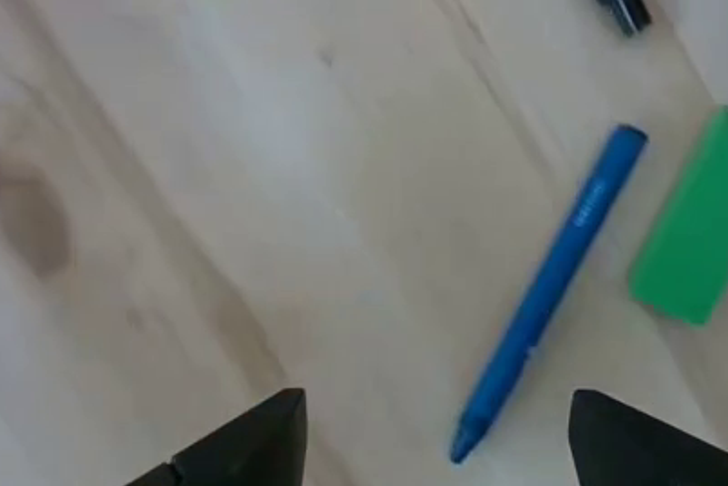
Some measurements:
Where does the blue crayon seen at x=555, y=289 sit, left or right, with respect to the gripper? right
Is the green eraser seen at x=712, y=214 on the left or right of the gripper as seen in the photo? right
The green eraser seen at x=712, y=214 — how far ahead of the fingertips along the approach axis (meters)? 0.042 meters
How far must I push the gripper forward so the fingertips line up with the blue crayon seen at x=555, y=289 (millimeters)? 39 millimeters
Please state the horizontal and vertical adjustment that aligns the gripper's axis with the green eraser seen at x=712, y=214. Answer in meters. 0.064 meters right / 0.031 meters up
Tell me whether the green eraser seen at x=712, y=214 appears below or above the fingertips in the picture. above
